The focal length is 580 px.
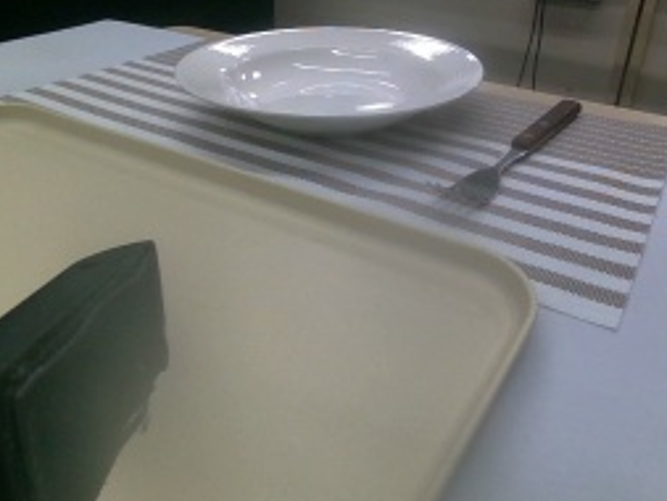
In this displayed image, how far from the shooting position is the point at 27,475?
59mm

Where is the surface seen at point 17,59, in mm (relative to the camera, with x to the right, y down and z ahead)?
(-284, -174, 532)

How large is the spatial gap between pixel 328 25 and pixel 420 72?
1337 millimetres

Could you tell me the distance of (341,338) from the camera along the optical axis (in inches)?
8.31

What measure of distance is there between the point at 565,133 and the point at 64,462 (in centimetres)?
38.3

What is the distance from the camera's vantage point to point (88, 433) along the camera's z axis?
6.9cm

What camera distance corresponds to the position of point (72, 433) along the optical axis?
0.215 feet

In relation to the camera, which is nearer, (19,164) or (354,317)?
(354,317)

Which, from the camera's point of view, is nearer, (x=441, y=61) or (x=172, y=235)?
(x=172, y=235)

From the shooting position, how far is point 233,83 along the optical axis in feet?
1.36

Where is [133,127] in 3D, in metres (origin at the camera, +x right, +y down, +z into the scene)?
(-0.133, -0.083, 0.392)

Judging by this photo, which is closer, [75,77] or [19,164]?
[19,164]

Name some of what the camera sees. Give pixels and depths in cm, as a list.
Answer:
- plate [330, 75]: 45.6 cm
- fork [515, 151]: 34.6 cm

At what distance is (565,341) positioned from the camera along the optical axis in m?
0.21

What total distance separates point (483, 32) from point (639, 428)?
1.45 m

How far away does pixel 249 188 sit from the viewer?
0.30m

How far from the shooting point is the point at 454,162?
0.34 m

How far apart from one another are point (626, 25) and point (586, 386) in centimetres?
140.0
